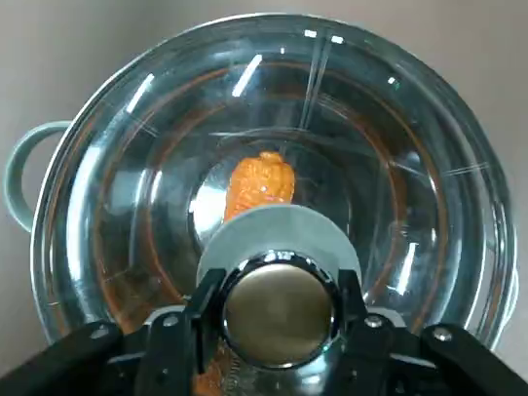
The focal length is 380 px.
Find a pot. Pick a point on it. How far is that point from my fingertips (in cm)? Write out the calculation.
Where the fingertips would meet: pixel (283, 290), depth: about 15.6 cm
Pot: pixel (390, 154), depth: about 22.6 cm
Ahead = object depth - fingertip depth = 22.6 - 15.6 = 7.0 cm
Right of the fingertips: about 6.0 cm
Down from the fingertips: about -5.8 cm
Straight-line distance = sqrt(ahead^2 + right^2 + down^2) = sqrt(7.0^2 + 6.0^2 + (-5.8)^2) = 10.9 cm
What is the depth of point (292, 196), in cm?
26.3
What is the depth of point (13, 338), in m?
0.321
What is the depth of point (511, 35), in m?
0.341
